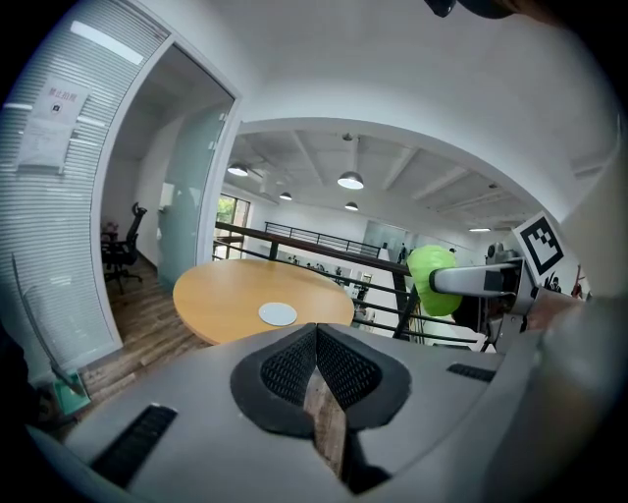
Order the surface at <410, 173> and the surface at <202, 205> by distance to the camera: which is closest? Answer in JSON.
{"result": "surface at <202, 205>"}
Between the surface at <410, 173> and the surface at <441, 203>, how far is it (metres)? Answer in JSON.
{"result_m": 2.46}
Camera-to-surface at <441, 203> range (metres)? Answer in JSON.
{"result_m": 5.09}
